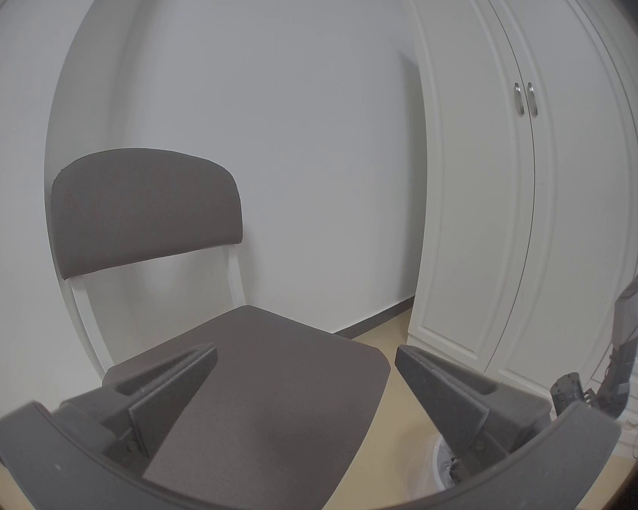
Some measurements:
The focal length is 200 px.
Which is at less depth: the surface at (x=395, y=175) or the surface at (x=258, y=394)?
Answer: surface at (x=258, y=394)
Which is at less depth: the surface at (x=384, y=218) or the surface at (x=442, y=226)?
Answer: surface at (x=442, y=226)
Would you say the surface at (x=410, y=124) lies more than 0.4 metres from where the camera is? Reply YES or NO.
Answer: YES
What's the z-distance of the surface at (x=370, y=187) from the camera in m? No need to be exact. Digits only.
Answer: 0.83
